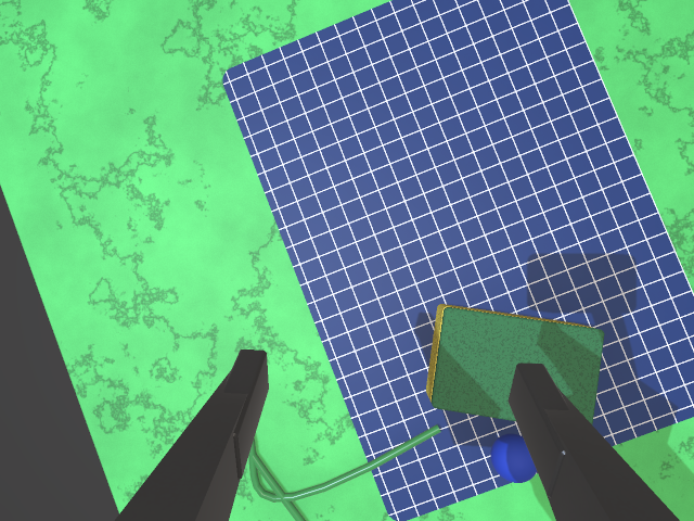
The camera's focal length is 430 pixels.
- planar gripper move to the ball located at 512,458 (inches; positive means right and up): (3.5, -5.7)
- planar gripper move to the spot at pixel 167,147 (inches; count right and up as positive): (-6.1, 1.0)
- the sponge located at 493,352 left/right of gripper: right
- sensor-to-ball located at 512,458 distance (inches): 10.7
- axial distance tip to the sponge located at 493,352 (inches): 5.0
